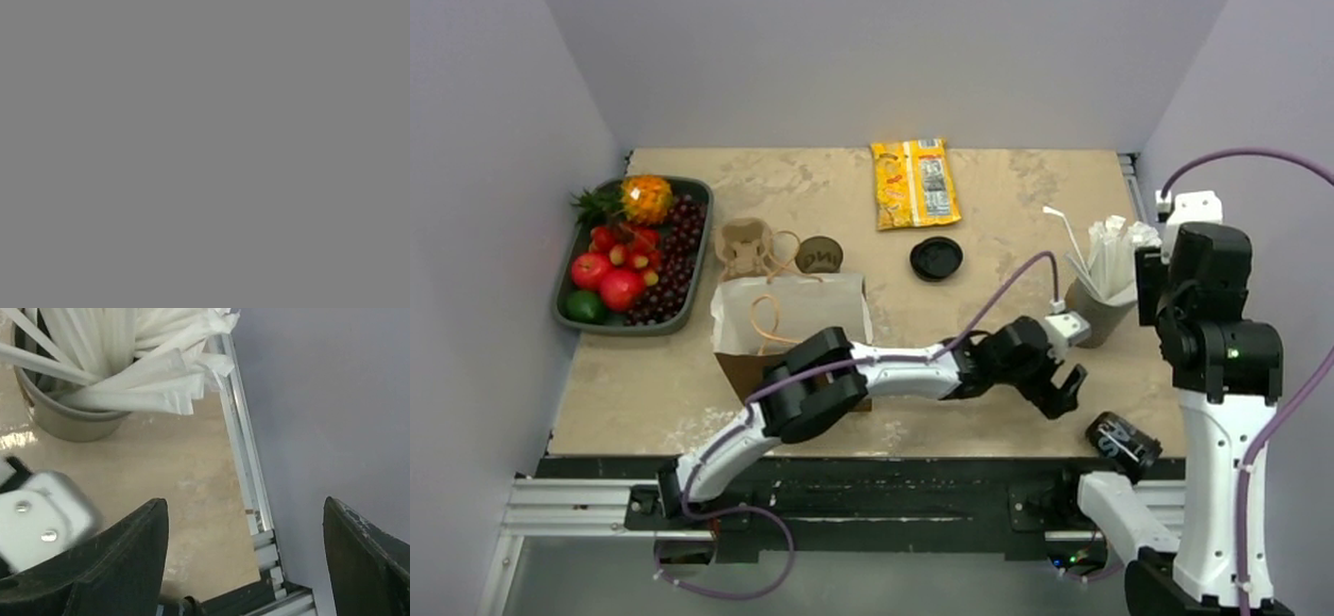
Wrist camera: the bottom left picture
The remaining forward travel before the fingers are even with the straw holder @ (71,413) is 0.13 m.
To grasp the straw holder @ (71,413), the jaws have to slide left.
